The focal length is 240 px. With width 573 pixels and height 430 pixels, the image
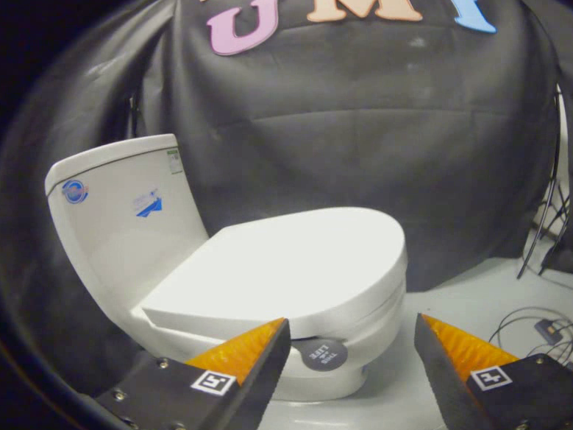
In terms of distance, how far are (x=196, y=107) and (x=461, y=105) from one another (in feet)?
2.883

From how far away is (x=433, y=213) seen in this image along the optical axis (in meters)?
0.641

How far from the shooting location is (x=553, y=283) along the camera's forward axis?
0.463m

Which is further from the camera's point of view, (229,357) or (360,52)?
(360,52)

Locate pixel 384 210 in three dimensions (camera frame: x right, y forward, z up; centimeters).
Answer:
(29.4, 68.9, 1.9)

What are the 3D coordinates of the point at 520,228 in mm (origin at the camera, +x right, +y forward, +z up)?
(914, 623, -43)

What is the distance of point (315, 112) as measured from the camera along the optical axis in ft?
2.151

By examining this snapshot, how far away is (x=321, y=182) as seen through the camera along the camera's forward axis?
72.2 centimetres

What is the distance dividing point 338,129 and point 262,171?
0.926ft

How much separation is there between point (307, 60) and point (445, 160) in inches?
21.75

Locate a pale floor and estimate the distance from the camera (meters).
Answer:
(465,288), 0.675 meters

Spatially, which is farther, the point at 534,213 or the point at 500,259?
the point at 500,259

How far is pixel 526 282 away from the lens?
552 millimetres

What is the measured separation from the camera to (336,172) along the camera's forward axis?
2.284 ft

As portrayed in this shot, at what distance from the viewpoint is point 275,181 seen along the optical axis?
77.5 cm

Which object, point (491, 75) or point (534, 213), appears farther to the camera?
point (534, 213)

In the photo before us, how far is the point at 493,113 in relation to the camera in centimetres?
44.7

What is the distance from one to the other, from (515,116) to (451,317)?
79.1cm
